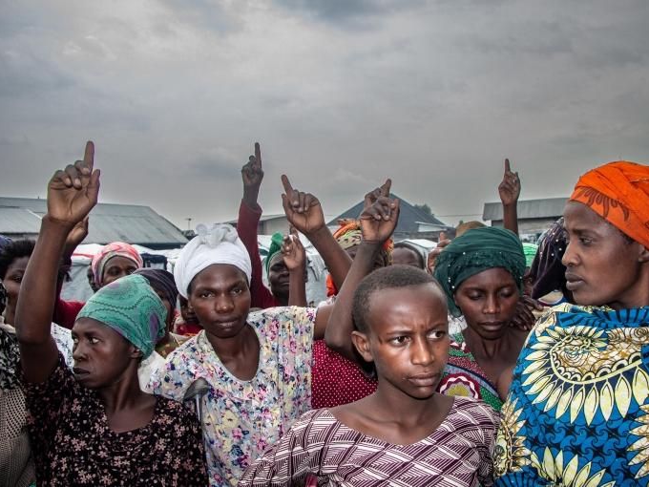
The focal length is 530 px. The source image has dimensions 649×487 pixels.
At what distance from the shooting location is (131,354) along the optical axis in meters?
2.55

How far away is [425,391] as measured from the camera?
76.2 inches

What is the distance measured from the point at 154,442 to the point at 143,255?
1478 cm

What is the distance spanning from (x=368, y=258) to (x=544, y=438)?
110 centimetres

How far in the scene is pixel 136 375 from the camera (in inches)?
101

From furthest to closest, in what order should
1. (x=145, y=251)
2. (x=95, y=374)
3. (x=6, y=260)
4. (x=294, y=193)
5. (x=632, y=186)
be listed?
(x=145, y=251), (x=6, y=260), (x=294, y=193), (x=95, y=374), (x=632, y=186)

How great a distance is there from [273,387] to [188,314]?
1.44m

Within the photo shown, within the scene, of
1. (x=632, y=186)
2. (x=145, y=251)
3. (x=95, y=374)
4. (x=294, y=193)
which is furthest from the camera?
(x=145, y=251)

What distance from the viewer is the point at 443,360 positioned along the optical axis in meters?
1.97

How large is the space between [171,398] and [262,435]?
46 cm

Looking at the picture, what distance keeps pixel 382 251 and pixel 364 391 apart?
0.99 m

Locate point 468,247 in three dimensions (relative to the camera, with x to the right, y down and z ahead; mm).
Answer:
(736, 22, 2713)

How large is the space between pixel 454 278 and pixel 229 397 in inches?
49.9

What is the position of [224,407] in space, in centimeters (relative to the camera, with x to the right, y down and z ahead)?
(-47, 77, 251)

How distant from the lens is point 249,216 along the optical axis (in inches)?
151

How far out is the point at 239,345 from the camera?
2690 mm

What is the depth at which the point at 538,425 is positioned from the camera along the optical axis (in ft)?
6.05

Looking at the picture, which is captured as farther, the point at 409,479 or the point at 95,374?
the point at 95,374

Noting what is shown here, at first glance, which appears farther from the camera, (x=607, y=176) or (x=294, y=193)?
(x=294, y=193)

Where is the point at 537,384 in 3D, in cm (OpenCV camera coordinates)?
(77, 51, 190)

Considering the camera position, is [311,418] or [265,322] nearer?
[311,418]

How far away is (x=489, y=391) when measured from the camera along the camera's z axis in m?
2.43

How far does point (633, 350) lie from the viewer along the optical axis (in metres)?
1.76
